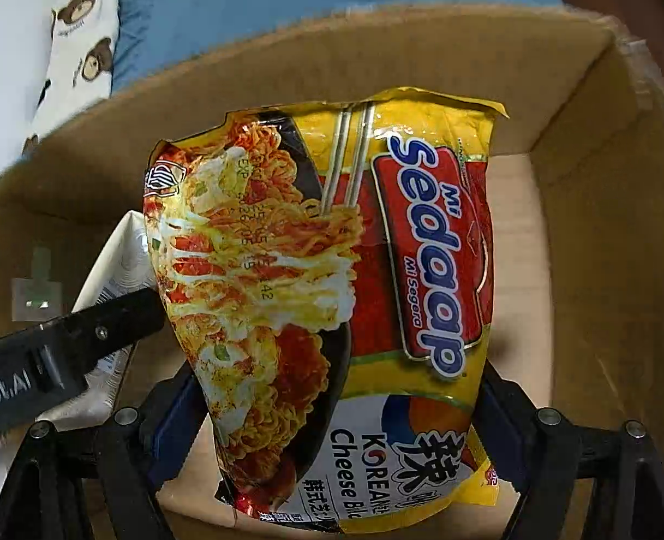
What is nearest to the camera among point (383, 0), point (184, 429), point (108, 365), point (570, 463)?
point (570, 463)

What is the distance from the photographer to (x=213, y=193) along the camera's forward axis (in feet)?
0.261

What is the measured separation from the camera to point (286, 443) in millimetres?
81

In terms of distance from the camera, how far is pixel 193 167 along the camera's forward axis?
3.18 inches

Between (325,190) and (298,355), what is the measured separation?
0.040 metres

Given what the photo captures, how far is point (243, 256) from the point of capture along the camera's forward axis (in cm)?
7.9

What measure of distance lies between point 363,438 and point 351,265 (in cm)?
4.6

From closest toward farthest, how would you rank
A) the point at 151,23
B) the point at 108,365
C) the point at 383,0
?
the point at 108,365 < the point at 383,0 < the point at 151,23

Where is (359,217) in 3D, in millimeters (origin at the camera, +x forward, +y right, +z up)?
(79, 6, 12)

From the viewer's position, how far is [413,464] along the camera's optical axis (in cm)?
8.4

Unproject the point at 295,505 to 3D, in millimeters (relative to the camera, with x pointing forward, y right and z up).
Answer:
(86, -12, -74)

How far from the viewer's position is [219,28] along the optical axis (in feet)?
1.690

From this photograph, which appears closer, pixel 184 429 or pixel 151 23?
pixel 184 429

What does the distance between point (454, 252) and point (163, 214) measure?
7.5 centimetres

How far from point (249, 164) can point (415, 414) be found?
77mm

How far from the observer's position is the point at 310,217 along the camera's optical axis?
0.260ft

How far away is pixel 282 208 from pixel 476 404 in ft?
0.258

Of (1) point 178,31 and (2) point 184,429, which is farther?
(1) point 178,31

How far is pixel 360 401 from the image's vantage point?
80mm

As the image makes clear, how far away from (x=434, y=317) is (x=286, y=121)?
61mm

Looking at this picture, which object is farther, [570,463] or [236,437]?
[236,437]

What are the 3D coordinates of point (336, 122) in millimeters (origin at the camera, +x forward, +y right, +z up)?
(78, 1, 37)

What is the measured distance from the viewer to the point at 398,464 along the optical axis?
0.084 m
